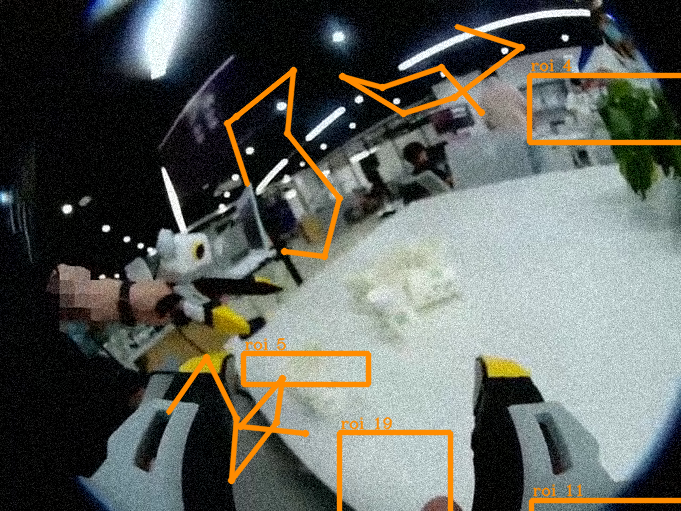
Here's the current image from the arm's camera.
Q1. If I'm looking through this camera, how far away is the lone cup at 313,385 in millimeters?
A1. About 221 millimeters

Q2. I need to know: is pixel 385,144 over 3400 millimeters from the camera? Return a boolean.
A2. True

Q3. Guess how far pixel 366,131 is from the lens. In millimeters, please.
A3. About 5171 millimeters

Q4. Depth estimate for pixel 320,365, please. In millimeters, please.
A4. About 230 millimeters

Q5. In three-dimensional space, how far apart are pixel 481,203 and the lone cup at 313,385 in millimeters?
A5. About 805 millimeters

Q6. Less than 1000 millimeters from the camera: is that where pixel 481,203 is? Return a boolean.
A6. True

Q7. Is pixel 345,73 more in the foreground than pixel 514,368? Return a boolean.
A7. False

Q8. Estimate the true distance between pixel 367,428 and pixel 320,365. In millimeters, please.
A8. About 93 millimeters

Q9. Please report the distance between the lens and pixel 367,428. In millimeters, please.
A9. About 202 millimeters

